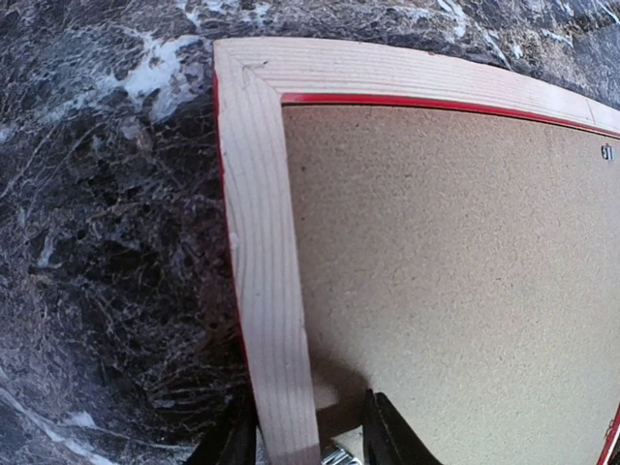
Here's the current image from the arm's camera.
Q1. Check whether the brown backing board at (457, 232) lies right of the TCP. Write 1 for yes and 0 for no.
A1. 1

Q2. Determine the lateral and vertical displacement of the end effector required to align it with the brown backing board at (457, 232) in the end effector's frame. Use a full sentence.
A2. To line the gripper up with the brown backing board at (457, 232) in its own frame, it should move 1.9 in right and 1.8 in up.

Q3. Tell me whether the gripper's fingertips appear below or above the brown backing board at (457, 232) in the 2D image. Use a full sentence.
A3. The gripper's fingertips appear below the brown backing board at (457, 232) in the 2D image.

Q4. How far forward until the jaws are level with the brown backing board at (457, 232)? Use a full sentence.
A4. In the pointing direction, the distance still to close between the jaws and the brown backing board at (457, 232) is 1.2 in.

